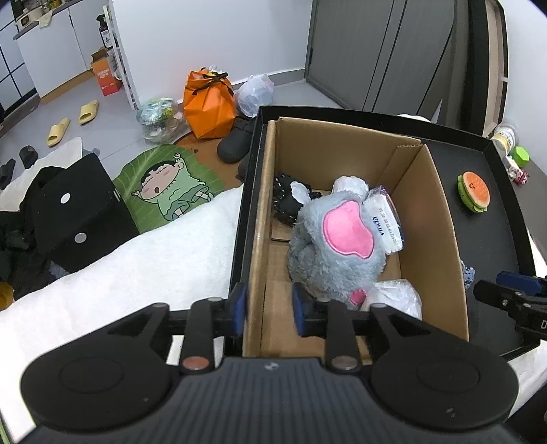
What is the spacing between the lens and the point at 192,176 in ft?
2.889

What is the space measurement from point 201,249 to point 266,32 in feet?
3.855

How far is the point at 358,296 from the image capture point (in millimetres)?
183

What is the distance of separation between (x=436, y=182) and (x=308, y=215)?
12.1 cm

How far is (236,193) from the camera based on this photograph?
29.8 centimetres

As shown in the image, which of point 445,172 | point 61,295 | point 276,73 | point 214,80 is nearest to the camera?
point 61,295

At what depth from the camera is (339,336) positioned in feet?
0.238

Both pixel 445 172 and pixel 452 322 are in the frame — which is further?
pixel 445 172

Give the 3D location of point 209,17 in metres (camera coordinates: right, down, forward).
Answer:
(-0.250, -0.864, 0.757)

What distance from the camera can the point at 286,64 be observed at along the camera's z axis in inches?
45.93

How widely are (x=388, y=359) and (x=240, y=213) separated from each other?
206 mm

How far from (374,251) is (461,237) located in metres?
0.185

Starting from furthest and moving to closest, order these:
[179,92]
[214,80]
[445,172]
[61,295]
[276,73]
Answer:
[276,73] > [179,92] > [214,80] > [445,172] > [61,295]

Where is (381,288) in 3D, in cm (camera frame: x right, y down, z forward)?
(8.0, 4.4, 16.8)

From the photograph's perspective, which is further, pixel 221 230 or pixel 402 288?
pixel 221 230

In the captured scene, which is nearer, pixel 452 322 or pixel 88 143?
pixel 452 322

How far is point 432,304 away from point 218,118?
37.10 inches

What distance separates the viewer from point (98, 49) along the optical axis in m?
1.029

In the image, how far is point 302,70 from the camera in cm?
124.2

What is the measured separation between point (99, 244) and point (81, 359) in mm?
708

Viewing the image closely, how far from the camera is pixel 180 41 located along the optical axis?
30.90 inches

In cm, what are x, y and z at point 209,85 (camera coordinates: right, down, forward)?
(-23.3, -54.3, 84.8)

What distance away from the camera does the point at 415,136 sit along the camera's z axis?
1.108 feet
